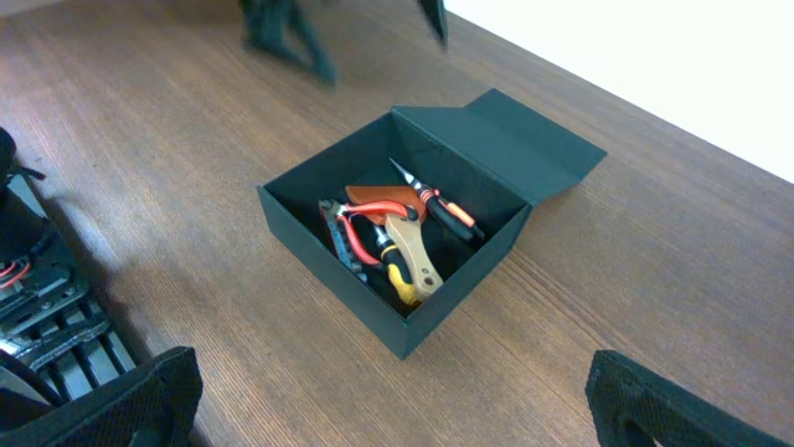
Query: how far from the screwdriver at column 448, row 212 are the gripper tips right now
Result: It's 35.4 cm.
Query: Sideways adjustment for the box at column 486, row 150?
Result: 10.5 cm right.
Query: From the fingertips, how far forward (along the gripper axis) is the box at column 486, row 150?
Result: 38.5 cm ahead.
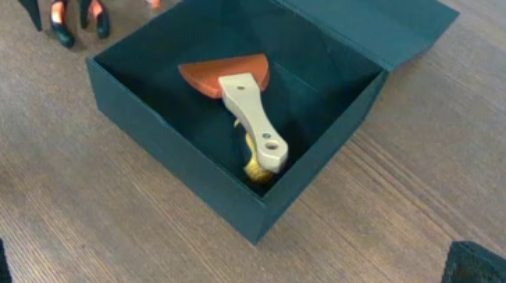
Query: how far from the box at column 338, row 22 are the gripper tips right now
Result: It's 39.4 cm.
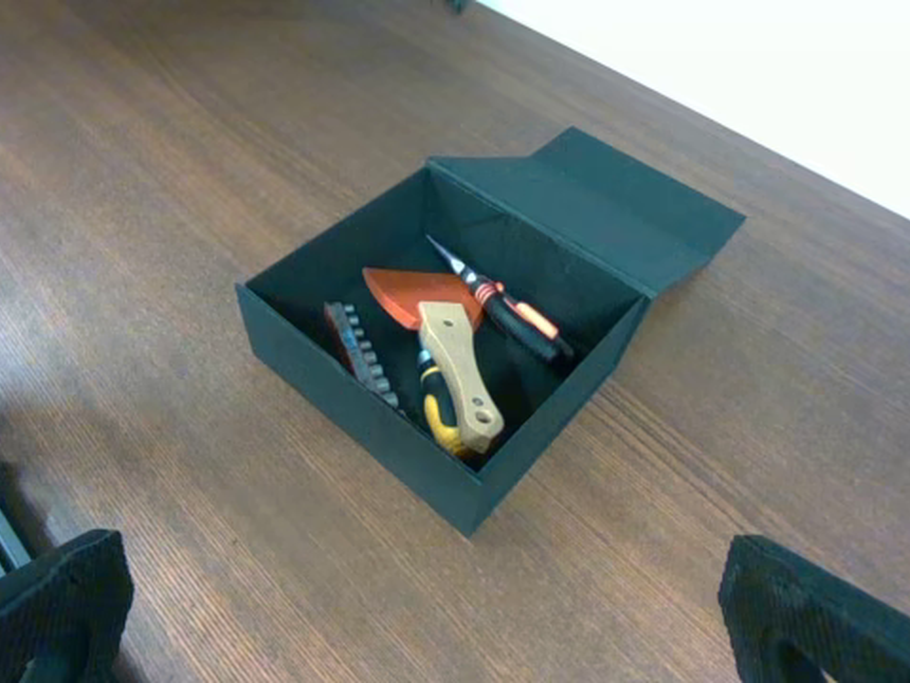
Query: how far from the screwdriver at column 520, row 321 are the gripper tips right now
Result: It's 35.9 cm.
